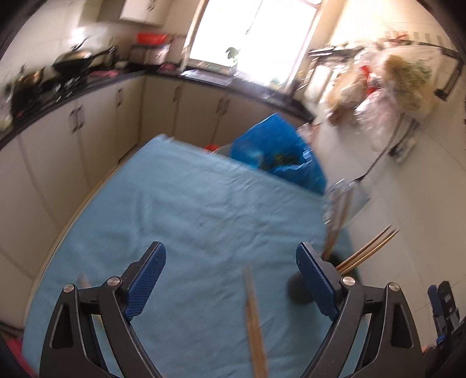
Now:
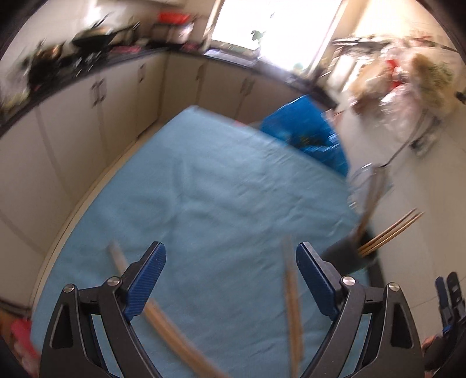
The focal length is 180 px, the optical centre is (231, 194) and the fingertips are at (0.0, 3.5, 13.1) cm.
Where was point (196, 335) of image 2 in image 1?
[157, 360]
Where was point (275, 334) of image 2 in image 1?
[237, 360]
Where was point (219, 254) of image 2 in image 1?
[177, 286]
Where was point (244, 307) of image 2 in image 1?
[203, 335]
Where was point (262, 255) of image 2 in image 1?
[222, 286]
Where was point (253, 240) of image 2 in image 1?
[211, 272]
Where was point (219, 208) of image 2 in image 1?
[178, 241]
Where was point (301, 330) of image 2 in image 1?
[263, 357]
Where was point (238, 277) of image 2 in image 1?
[197, 307]
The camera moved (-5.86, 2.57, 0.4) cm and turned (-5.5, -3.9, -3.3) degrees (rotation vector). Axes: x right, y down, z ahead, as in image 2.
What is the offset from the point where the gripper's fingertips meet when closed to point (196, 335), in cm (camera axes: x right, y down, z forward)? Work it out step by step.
Match in image 1: (157, 360)
Lens distortion: too large to triangulate
Depth by eye ≈ 18.0 cm
Right of the camera ≈ -4.6 cm
Down from the camera ≈ 18.8 cm
Offset = (right, down, depth) − fingertips = (-4.6, 18.8, 18.0) − (0.0, 3.5, 13.1) = (-4.6, 15.3, 4.9) cm
Would closing now pinch that exact spot? no
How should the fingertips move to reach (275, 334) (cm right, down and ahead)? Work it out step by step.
Match in image 1: (237, 360)
Lens distortion: too large to triangulate
Depth by eye ≈ 20.6 cm
Right of the camera ≈ 6.7 cm
Down from the camera ≈ 21.5 cm
Offset = (right, down, depth) − fingertips = (6.7, 21.5, 20.6) − (0.0, 3.5, 13.1) = (6.7, 18.0, 7.5) cm
Would closing now pinch that exact spot? no
